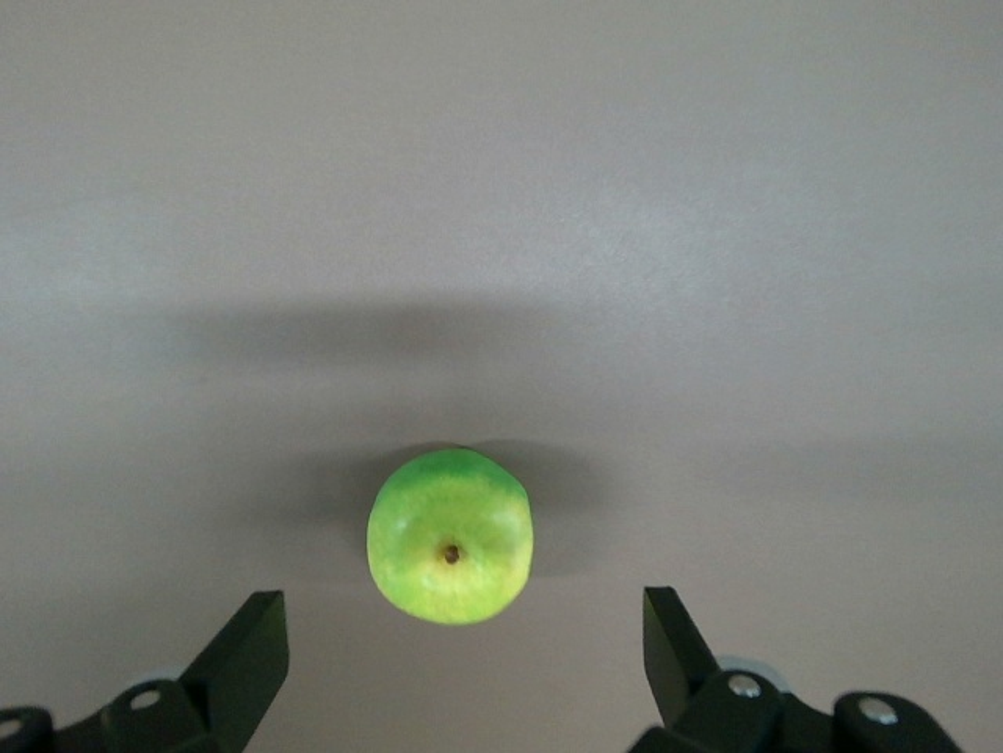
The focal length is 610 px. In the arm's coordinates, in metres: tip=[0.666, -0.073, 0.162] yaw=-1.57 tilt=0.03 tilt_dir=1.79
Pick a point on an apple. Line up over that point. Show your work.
Apple: pixel (450, 524)
Spot straight below the gripper: (486, 480)
Error right in the picture ≈ -0.015 m
Error up in the picture ≈ -0.016 m
Picture right, in the arm's axes = (cos(yaw), sin(yaw)) = (cos(-1.57), sin(-1.57)) = (0.001, -1.000)
Picture up, in the arm's axes = (-sin(yaw), cos(yaw)) = (1.000, 0.001)
Move = error right * picture right + error up * picture up = -0.015 * (0.001, -1.000) + (-0.016) * (1.000, 0.001) = (-0.016, 0.015) m
Target = tip + move = (0.666, -0.073) + (-0.016, 0.015) = (0.650, -0.058) m
Length of the move = sqrt((-0.016)^2 + 0.015^2) = 0.022 m
Lined up before the move (within 0.02 m)? 0.022 >= 0.02, so no
